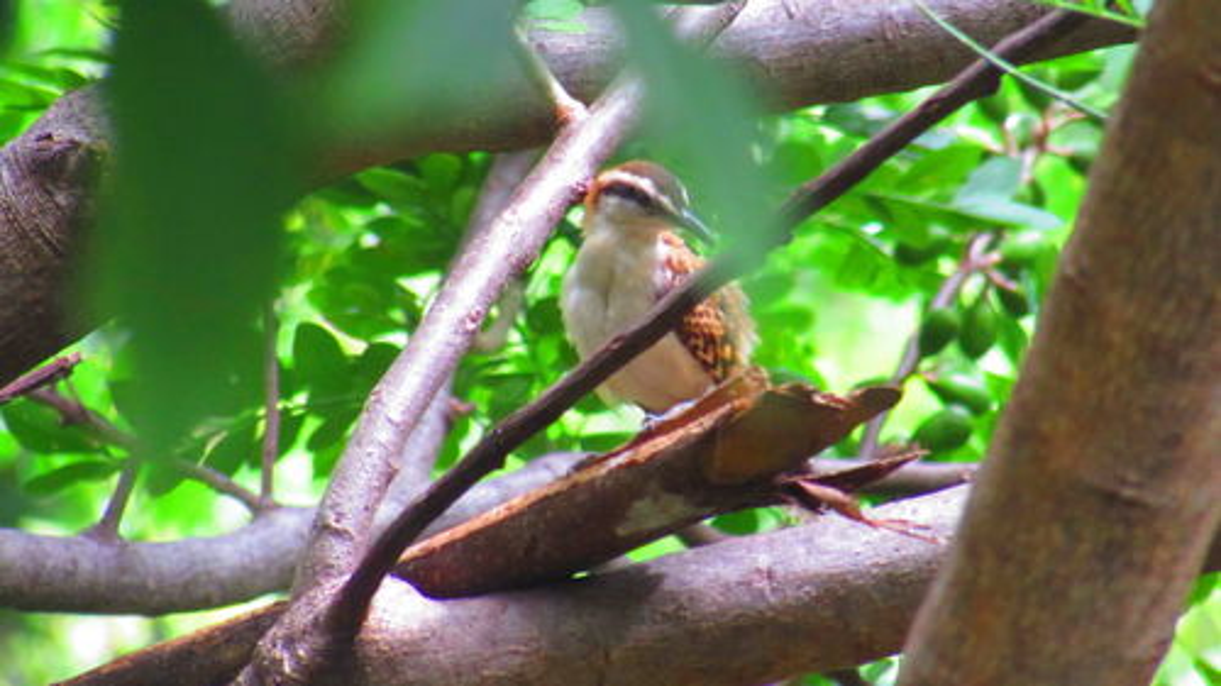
<question>I want to know how far the tree branch at (914,340) is from the camera. Use a full sentence.</question>
<answer>The tree branch at (914,340) is at a depth of 1.180m.</answer>
